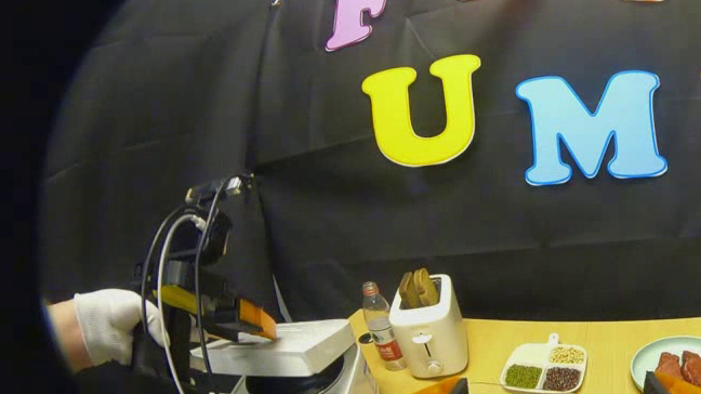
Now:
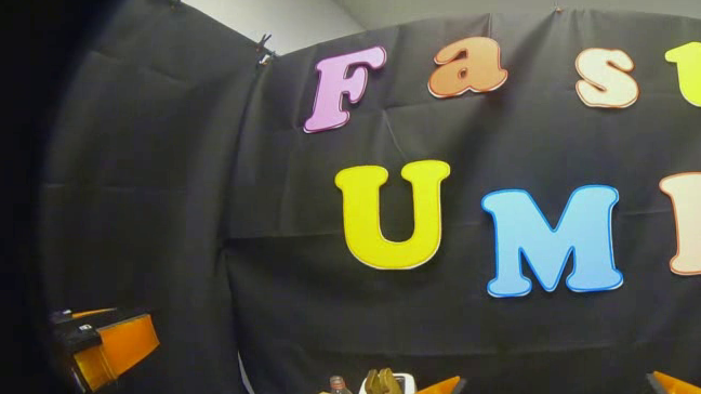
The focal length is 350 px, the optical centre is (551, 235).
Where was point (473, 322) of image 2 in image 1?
[511, 214]
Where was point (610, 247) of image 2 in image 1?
[653, 132]
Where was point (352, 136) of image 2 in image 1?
[376, 46]
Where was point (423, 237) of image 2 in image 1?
[456, 129]
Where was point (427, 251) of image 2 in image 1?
[461, 143]
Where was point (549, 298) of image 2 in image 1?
[590, 185]
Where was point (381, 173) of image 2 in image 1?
[409, 73]
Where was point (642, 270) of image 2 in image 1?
[686, 156]
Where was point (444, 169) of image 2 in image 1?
[473, 61]
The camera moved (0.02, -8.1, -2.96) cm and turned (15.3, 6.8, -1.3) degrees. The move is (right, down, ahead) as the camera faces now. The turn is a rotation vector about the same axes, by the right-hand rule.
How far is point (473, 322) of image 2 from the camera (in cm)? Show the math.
Match in image 1: (511, 214)
Lens distortion: too large to triangulate
Estimated depth: about 82.8 cm
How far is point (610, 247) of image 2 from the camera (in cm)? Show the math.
Match in image 1: (653, 132)
Lens distortion: too large to triangulate
Estimated depth: about 85.5 cm
